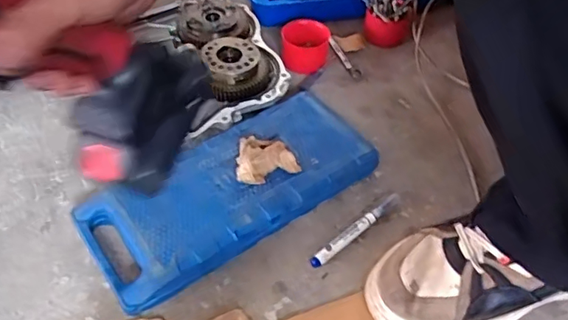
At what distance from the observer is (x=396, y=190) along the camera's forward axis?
58.4cm

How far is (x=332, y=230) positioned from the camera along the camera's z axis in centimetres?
55.5

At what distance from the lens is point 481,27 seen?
29.4 cm

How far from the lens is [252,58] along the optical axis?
2.106ft

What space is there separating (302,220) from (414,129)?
0.685ft

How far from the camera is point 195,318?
0.481 meters

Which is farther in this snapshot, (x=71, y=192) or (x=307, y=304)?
(x=71, y=192)

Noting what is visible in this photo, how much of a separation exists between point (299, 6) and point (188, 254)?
457 mm

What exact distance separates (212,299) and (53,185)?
0.777 ft

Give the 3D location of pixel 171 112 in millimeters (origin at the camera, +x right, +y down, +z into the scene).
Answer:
(-83, -35, 375)

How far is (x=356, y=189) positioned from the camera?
1.933 feet

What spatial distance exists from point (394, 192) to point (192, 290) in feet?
0.817

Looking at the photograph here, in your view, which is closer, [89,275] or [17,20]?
[17,20]

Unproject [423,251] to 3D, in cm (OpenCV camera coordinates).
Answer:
(13.4, 8.8, 48.4)

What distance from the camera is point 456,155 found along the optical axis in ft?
2.014

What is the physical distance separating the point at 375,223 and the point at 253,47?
27.5 centimetres

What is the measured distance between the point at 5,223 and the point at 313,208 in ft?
1.095

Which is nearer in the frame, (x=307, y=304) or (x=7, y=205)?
(x=307, y=304)

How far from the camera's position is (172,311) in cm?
48.3

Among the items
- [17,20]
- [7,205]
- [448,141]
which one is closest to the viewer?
[17,20]

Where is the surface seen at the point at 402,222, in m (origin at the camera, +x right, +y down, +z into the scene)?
(0.131, 0.069, 0.560)

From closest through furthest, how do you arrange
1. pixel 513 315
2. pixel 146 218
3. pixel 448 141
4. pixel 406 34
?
pixel 513 315
pixel 146 218
pixel 448 141
pixel 406 34

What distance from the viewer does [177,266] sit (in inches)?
18.80
